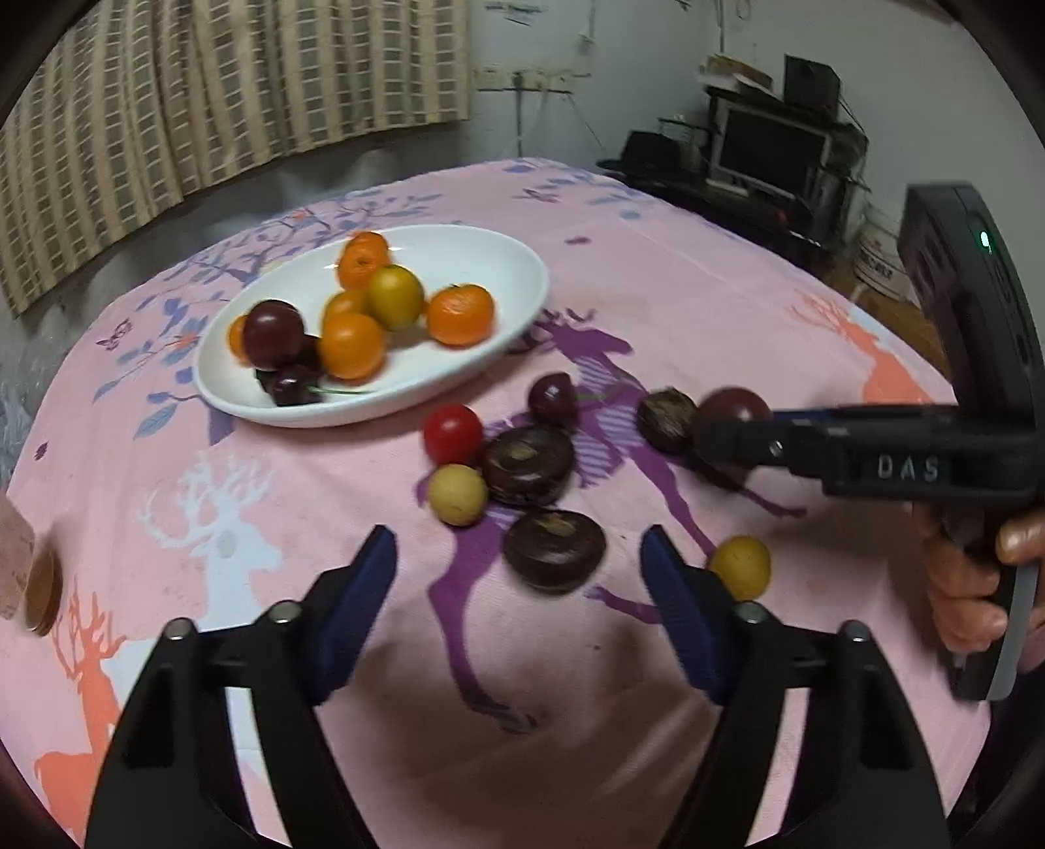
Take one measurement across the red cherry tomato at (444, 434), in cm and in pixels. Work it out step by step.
True size: about 2.7 cm
Endpoints: (422, 434), (482, 434)
Apparent size = 482 - 422 = 60 px
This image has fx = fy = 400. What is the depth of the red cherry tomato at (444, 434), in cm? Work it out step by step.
Distance from the camera = focal length * true size / apparent size = 400 * 2.7 / 60 = 18.0 cm
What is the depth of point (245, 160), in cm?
60.6
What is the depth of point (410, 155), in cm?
90.5
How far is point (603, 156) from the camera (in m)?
1.15
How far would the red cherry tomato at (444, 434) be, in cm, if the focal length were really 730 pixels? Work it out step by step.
Distance from the camera = focal length * true size / apparent size = 730 * 2.7 / 60 = 32.9 cm
